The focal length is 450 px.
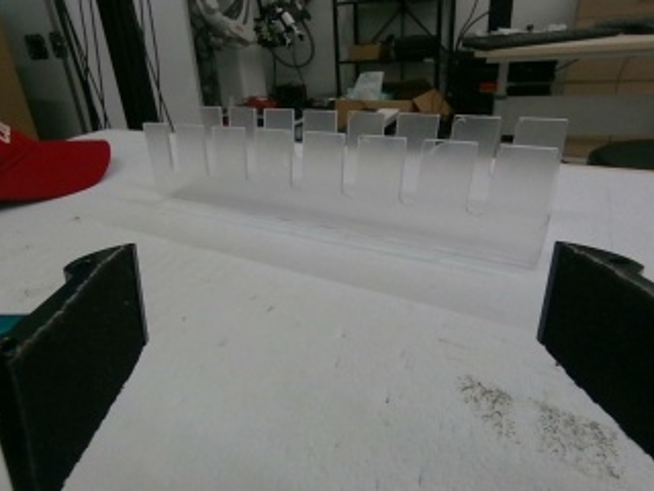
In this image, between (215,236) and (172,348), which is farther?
(215,236)

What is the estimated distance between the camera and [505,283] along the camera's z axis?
23.7 cm

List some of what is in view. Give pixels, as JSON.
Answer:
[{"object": "clear slotted rack", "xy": [352, 179]}]

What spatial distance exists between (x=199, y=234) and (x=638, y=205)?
0.979 ft

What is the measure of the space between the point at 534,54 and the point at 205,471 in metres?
1.472

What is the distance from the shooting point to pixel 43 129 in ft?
7.026

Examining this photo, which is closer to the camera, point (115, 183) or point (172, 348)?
point (172, 348)

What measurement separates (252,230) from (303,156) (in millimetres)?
64

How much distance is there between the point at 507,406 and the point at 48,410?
0.154m

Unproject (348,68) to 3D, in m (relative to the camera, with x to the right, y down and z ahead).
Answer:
(0.159, -1.352, 3.410)

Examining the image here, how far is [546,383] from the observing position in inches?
6.90

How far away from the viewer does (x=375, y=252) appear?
0.893ft

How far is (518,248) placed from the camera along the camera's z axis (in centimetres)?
24.7

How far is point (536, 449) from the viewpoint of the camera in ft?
0.492

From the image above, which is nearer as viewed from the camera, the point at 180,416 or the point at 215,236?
the point at 180,416

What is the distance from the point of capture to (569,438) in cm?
15.3

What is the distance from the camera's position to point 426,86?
2841mm

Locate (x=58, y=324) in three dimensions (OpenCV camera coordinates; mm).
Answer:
(-39, 11, 62)
